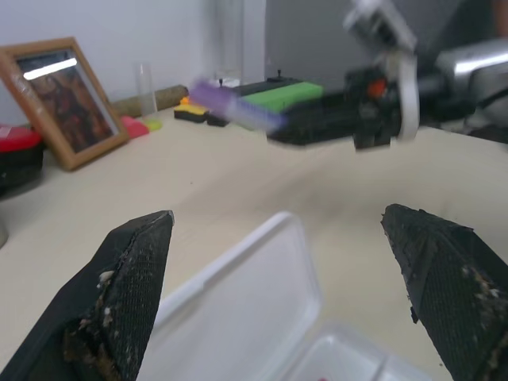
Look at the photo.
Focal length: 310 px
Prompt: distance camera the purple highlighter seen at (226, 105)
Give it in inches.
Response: The depth is 9.9 inches.

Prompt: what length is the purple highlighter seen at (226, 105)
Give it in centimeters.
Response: It measures roughly 7.7 centimeters.

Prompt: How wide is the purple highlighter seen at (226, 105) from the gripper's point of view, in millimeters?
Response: My estimate is 20 millimeters.

